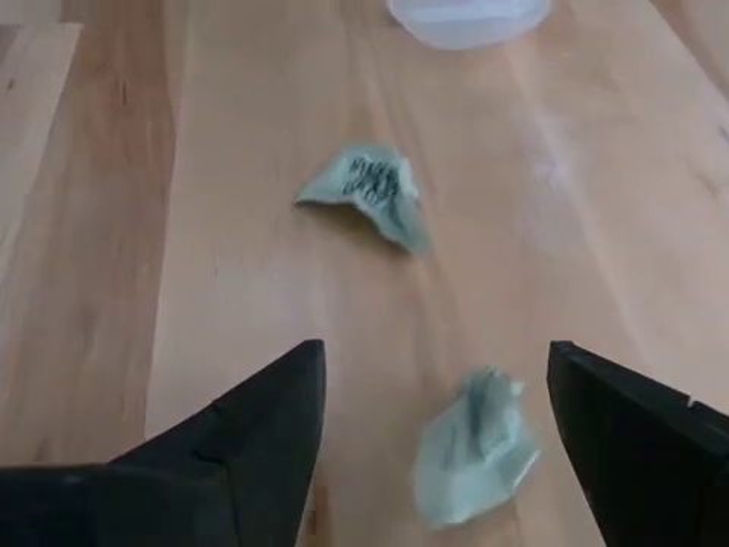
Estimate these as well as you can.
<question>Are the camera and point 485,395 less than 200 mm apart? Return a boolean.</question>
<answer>True</answer>
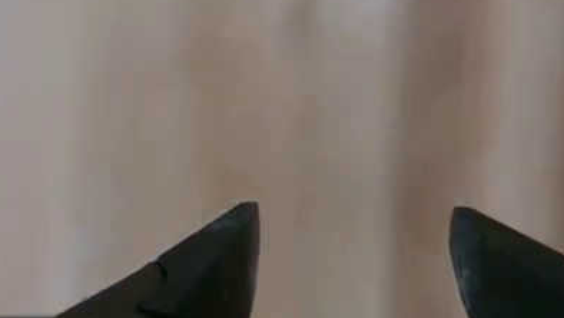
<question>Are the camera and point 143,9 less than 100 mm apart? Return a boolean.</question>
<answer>False</answer>
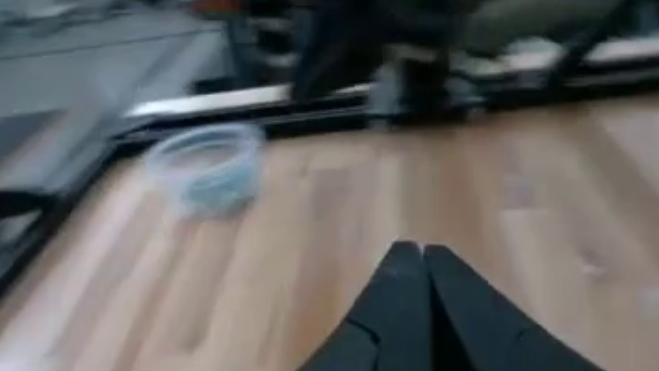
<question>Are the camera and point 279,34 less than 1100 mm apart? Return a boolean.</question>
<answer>True</answer>
